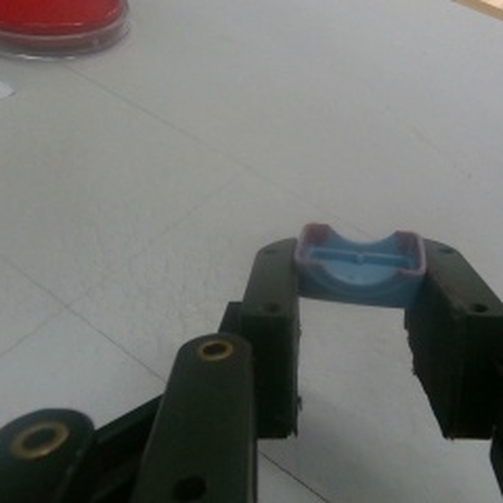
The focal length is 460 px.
Prompt: Is more or less of the dish at (42, 22) found on the photo's left half than on its right half?
Response: More

Prompt: Ignoring the half of the frame that the part of the dish at (42, 22) is missing from, which half remains to look at, left or right?
Response: Left

Prompt: Suppose the left side of the image were blacked out. Would the small blue cap at (359, 263) be hidden?
Response: No

Prompt: Which way does the small blue cap at (359, 263) travel if it's shoved outward, away from the photo's middle, left or right?
Response: Right

